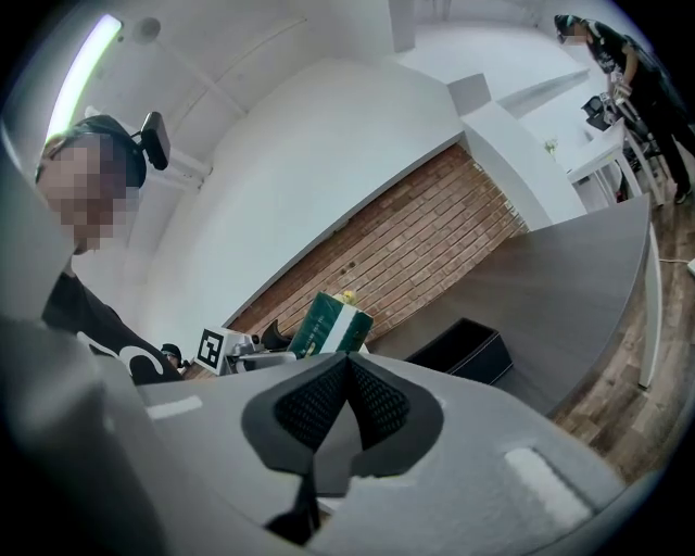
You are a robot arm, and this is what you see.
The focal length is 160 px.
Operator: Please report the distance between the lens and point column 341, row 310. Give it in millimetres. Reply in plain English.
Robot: Point column 341, row 310 appears at a camera distance of 185 mm.
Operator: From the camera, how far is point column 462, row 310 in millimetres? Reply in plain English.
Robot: The camera is separated from point column 462, row 310 by 525 mm.
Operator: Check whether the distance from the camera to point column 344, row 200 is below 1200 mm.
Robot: yes
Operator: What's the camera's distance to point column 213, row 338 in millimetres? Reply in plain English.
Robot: In camera coordinates, point column 213, row 338 has a depth of 190 mm.
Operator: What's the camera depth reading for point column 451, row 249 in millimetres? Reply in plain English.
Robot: Relative to the camera, point column 451, row 249 sits at a depth of 808 mm.
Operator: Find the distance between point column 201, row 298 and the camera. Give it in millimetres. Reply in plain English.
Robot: Point column 201, row 298 sits 1120 mm from the camera.
